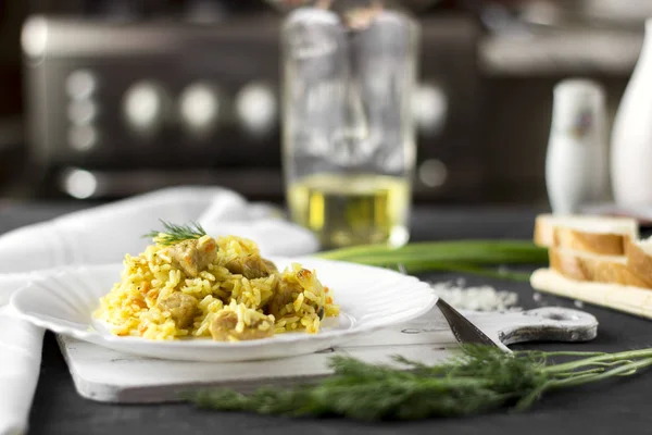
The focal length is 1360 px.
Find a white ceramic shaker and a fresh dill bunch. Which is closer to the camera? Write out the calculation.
White ceramic shaker: at (577, 147), depth ≈ 114.0 cm
Fresh dill bunch: at (176, 233), depth ≈ 79.3 cm
Depths: 79.3 < 114.0
Answer: fresh dill bunch
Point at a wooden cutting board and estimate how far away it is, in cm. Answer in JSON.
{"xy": [245, 377], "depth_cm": 66.8}
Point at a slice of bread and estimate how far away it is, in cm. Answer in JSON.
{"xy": [586, 233], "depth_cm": 89.4}
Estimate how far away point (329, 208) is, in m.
1.113
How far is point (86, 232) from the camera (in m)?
1.011
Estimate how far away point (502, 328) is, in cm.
75.1
